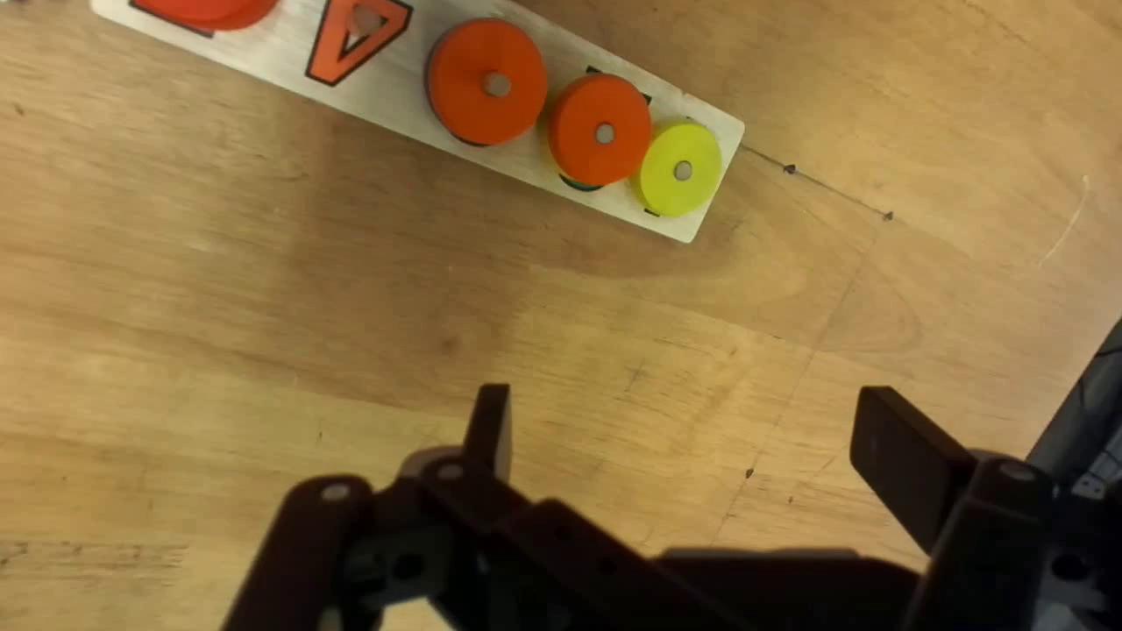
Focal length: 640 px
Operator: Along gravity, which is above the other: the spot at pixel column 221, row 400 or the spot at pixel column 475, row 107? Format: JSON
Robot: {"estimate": "spot at pixel column 475, row 107"}
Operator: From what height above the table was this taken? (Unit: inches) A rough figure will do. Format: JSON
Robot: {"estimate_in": 9}
